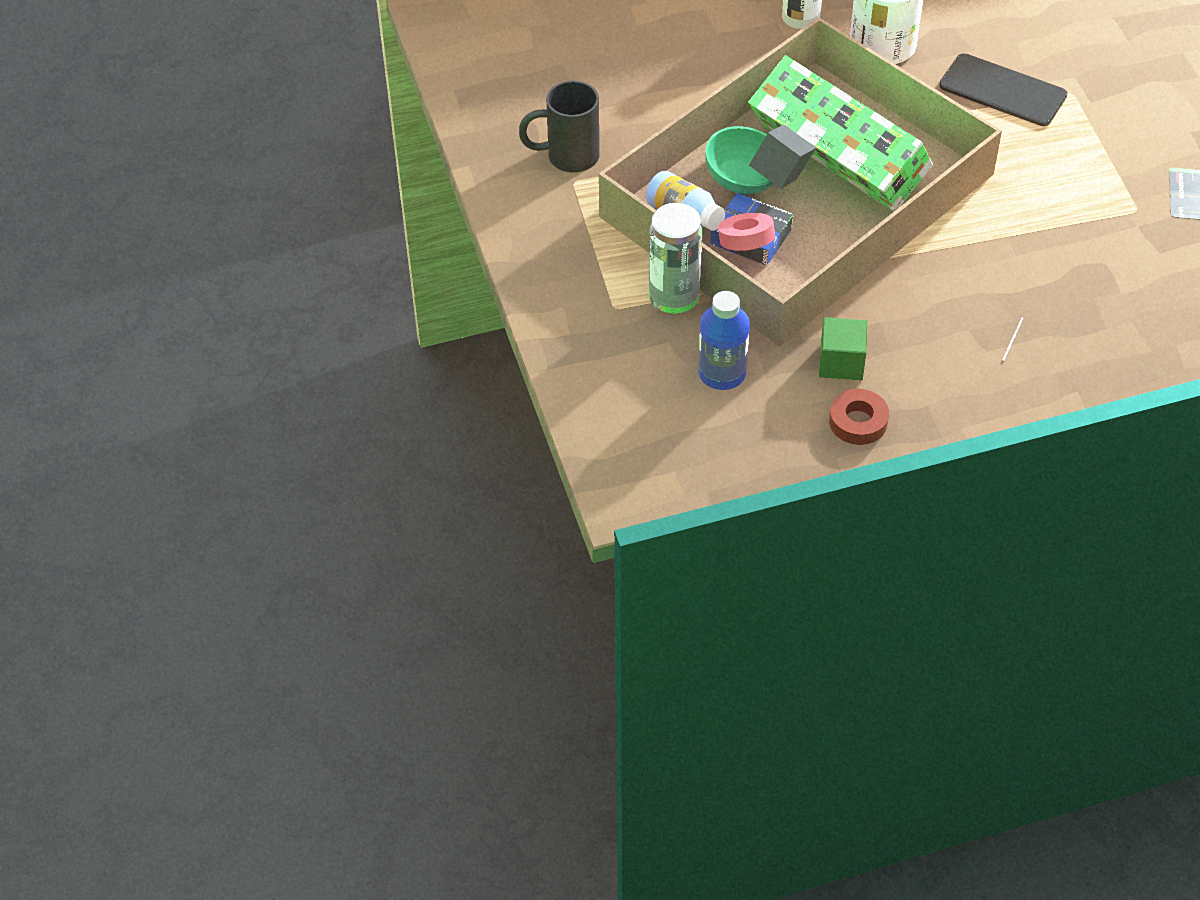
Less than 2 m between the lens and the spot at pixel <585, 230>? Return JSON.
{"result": false}

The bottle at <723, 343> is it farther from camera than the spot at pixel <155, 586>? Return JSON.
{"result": false}

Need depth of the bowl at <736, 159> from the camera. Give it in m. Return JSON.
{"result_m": 2.61}

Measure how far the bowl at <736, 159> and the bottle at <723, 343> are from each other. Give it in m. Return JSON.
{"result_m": 0.36}

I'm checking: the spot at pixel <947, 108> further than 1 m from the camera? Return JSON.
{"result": true}

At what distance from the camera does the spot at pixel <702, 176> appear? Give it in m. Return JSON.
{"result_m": 2.62}

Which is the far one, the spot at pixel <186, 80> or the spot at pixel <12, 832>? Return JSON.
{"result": "spot at pixel <186, 80>"}

